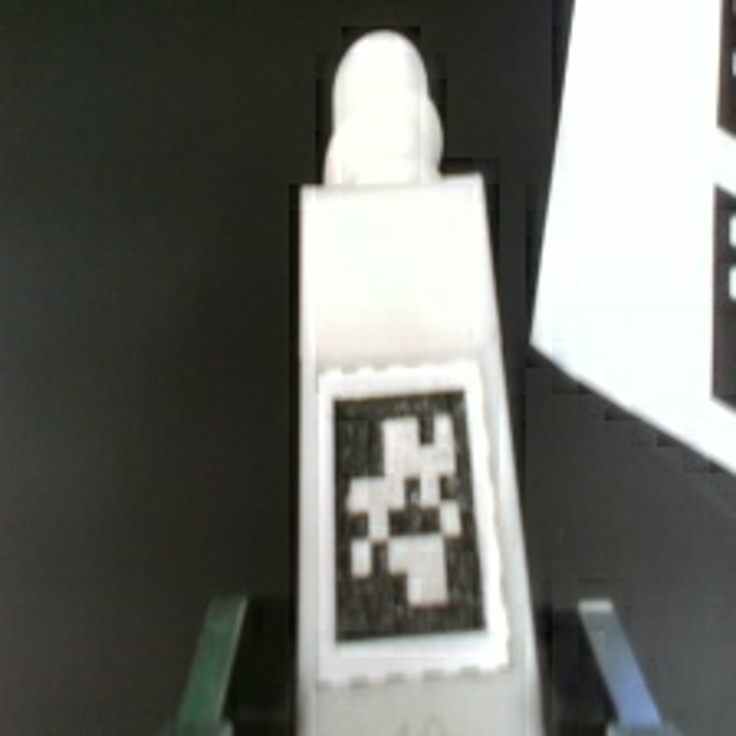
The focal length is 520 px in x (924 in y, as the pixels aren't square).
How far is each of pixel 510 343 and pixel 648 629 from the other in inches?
2.16

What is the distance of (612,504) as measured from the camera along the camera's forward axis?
0.467 ft

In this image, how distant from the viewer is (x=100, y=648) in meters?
0.121

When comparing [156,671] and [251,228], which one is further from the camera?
[251,228]

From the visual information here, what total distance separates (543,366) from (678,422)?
4.0 cm

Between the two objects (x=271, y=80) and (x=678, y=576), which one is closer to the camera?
(x=678, y=576)

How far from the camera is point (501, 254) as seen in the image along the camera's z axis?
15.8 cm

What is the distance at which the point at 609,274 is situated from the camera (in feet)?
0.526

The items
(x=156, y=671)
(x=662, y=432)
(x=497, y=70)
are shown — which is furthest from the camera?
(x=497, y=70)

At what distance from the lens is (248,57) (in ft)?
0.546

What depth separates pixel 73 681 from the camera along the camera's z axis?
0.390 feet

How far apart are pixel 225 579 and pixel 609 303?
11.9cm

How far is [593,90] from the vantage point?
0.177 meters

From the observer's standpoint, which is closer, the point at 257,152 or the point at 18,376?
the point at 18,376

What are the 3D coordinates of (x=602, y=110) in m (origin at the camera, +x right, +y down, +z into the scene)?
(0.077, -0.048, 0.176)

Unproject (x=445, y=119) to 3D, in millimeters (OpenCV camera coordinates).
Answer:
(23, -44, 168)

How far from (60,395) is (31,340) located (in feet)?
0.040

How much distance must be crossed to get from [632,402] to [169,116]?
5.71 inches

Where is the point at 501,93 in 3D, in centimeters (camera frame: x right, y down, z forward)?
(4.2, -5.0, 17.3)

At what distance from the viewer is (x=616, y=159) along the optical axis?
0.171 meters

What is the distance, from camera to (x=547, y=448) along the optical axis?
0.474 ft

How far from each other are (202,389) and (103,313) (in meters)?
0.029

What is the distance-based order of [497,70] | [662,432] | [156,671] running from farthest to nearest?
[497,70], [662,432], [156,671]
